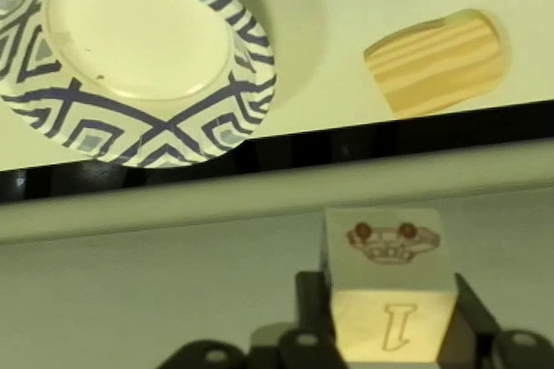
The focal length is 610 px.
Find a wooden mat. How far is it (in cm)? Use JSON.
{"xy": [437, 64], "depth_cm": 34.3}
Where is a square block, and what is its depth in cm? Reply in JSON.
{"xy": [392, 326], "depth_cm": 15.4}
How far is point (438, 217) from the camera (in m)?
0.16
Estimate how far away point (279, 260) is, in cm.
45.5
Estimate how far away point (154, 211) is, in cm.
49.5
